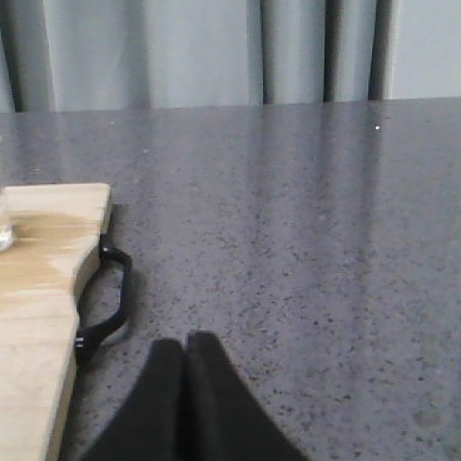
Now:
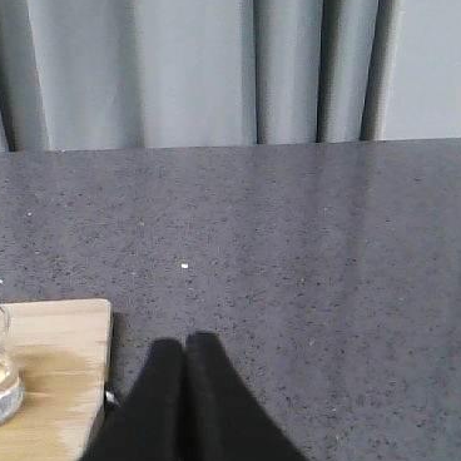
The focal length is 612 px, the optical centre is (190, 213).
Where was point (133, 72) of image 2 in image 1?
[140, 31]
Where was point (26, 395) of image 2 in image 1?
[17, 239]
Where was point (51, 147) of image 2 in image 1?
[58, 108]
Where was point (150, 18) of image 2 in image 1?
out of view
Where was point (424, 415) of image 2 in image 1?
[443, 262]
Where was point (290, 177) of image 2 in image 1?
[297, 123]
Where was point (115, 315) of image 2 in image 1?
[115, 203]
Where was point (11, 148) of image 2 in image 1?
[18, 108]
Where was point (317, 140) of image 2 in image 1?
[325, 100]
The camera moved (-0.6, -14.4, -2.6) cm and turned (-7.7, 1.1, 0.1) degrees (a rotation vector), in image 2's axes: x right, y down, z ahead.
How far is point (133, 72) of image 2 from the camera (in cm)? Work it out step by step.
Same point in image 1: (140, 31)
Lens distortion: small
Corrected for the turn = (140, 31) rotated by (7.7, -1.1, -0.1) degrees = (125, -63)
Parallax in y = -63 - 72 = -135 px
Pixels from centre = -63 - 213 = -276 px
Depth = (focal length * move down - pixels from centre * move ahead) / parallax = (612 * (-14.4) - (-276) * (-2.6)) / (-135) = (-8812.8 - 717.6) / (-135) = -9530.4 / (-135) = 70.6 cm
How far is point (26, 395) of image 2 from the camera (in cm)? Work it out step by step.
Same point in image 1: (17, 239)
Lens distortion: small
Corrected for the turn = (17, 239) rotated by (7.7, -1.1, -0.1) degrees = (4, 157)
Parallax in y = 157 - 395 = -238 px
Pixels from centre = 157 - 213 = -56 px
Depth = (focal length * move down - pixels from centre * move ahead) / parallax = (612 * (-14.4) - (-56) * (-2.6)) / (-238) = (-8812.8 - 145.6) / (-238) = -8958.4 / (-238) = 37.6 cm
